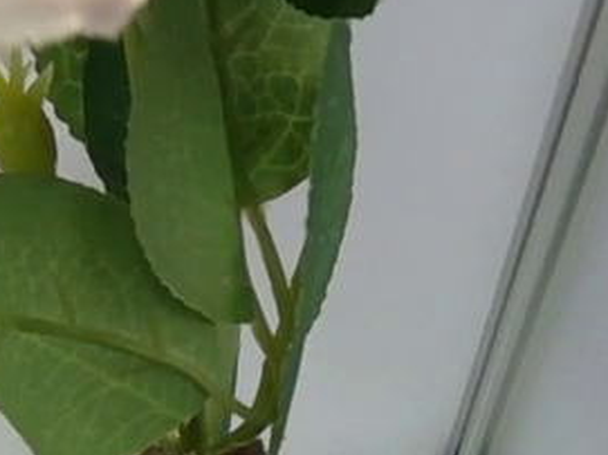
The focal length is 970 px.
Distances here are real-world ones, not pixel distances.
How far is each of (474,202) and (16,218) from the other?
1.838 ft

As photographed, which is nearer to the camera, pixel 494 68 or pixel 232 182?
pixel 232 182

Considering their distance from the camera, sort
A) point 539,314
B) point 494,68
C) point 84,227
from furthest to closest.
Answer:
point 539,314 > point 494,68 > point 84,227

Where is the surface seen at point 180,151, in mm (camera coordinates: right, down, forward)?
(-13, -8, 99)

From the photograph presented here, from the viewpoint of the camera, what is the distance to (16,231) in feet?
0.312

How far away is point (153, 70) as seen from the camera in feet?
0.316

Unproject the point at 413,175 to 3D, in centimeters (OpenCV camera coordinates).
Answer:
(6.5, -3.0, 61.1)

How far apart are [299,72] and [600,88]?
510 millimetres

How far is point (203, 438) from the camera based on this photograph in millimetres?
120

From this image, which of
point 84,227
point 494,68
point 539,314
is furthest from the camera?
point 539,314

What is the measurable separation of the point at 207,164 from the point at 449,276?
1.907 feet

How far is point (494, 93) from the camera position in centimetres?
59.3

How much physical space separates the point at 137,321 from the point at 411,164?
1.682 ft

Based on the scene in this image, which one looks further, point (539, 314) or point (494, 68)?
point (539, 314)

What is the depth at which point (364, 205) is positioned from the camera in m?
0.614

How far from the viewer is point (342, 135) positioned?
0.366 feet

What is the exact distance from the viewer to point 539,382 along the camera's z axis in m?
0.695

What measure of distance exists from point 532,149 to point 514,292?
0.350 ft

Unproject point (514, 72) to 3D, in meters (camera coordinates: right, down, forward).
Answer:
(0.120, -0.087, 0.588)

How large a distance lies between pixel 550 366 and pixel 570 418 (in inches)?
1.60

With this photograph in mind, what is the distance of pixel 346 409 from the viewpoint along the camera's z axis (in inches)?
28.51

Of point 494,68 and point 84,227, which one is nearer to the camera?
point 84,227

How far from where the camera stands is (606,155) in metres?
0.604
